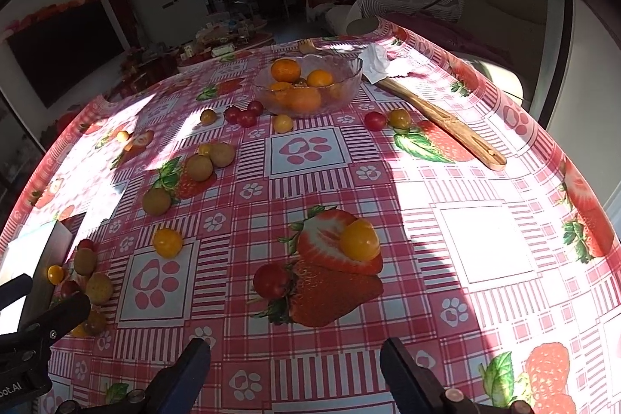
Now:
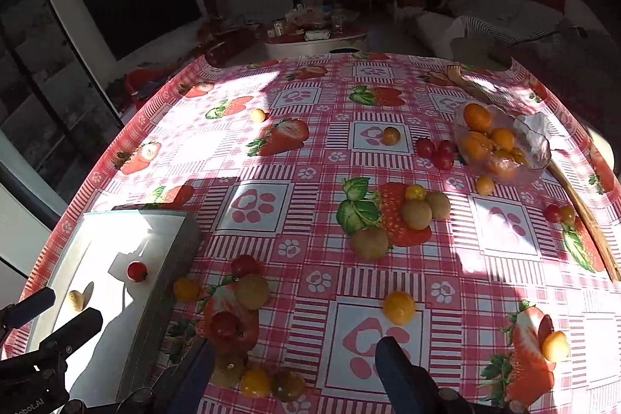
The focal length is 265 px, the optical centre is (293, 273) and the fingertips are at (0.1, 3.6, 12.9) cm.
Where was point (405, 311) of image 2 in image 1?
[165, 242]
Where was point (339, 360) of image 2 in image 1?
[129, 298]
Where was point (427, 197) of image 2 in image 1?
[210, 151]
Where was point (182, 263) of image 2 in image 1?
[55, 258]
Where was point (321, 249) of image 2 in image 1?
[132, 220]
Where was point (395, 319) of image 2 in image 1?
[166, 254]
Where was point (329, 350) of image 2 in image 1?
[124, 291]
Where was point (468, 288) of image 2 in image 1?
[242, 212]
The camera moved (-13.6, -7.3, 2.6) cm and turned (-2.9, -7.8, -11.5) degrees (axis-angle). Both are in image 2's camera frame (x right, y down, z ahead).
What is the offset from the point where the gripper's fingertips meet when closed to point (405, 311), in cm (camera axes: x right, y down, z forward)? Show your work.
Match in image 1: (165, 242)
Lens distortion: too large to triangulate
Depth: about 16.1 cm
Right of the camera: about 7.2 cm
Down from the camera: about 2.5 cm
From the fingertips = (right, down, depth) - fingertips = (7.2, 2.5, 16.1) - (0.1, 3.6, 12.9) = (7.1, -1.1, 3.2) cm
Is that point where the fingertips would close? no
